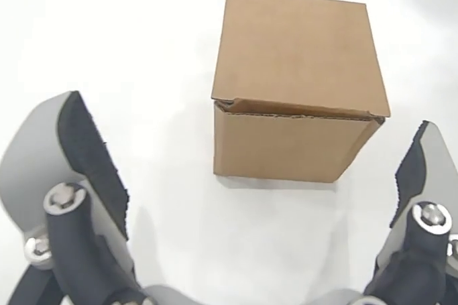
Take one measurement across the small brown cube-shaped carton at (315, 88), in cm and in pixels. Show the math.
Real size ≈ 8.1 cm
Endpoints: (214, 81), (385, 94)
Size in pixels = √((385 − 214)² + (94 − 81)²) = 171 px
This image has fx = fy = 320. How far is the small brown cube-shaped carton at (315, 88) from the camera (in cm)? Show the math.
Distance = focal length × real size / size in pixels = 320 × 8.1 / 171 = 15.2 cm
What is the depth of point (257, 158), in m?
0.185
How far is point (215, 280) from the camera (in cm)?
17.8
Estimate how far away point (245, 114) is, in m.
0.150
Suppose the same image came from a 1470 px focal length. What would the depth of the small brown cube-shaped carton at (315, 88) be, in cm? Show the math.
Distance = focal length × real size / size in pixels = 1470 × 8.1 / 171 = 69.6 cm
